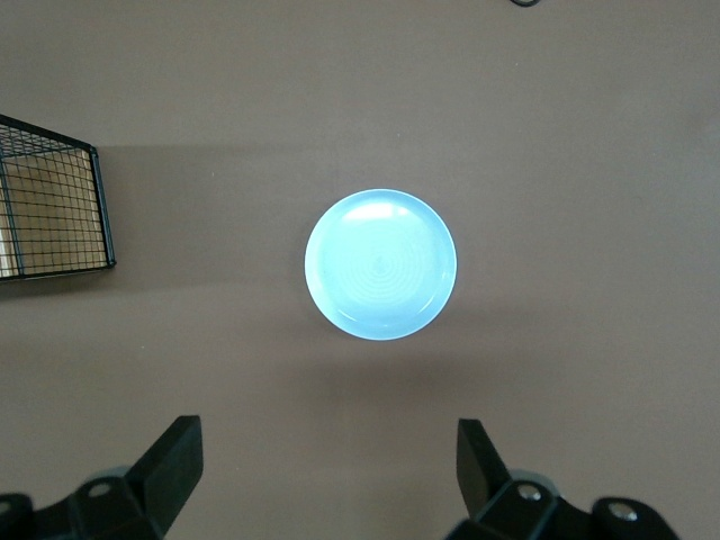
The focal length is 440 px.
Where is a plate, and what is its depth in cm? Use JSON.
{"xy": [380, 261], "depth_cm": 54.6}
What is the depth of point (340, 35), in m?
0.53
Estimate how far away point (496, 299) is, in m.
0.55
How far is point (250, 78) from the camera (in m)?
0.53
